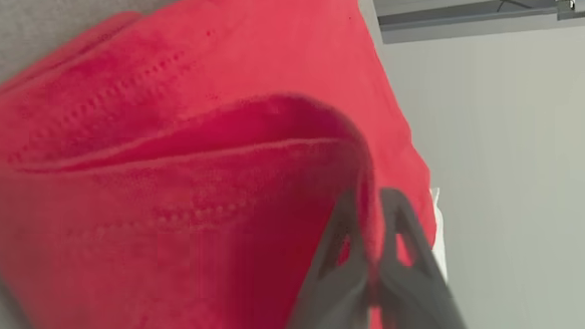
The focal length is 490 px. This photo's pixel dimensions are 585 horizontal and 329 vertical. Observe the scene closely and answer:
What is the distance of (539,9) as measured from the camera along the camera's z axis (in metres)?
0.508

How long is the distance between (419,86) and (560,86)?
0.585 ft

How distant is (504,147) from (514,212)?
110 millimetres

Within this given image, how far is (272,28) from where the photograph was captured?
0.583ft

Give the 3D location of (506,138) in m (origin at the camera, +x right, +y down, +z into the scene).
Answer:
(0.279, -0.032, 0.620)

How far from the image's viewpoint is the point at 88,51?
12.8cm

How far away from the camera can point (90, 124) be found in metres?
0.125

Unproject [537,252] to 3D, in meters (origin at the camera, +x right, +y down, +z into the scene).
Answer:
(0.360, 0.133, 0.698)

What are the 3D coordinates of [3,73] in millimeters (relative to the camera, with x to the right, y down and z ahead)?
(-63, -20, 119)

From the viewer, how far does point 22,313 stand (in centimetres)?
12.4

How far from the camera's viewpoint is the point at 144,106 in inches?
5.05

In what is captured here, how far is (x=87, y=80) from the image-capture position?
0.125 meters

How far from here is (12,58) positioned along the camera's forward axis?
0.121 m

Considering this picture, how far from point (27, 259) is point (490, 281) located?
0.777 m

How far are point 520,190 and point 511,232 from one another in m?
0.081

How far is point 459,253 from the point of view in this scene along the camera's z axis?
2.538ft

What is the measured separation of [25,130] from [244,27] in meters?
0.074

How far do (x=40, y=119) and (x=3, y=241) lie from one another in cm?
2.6
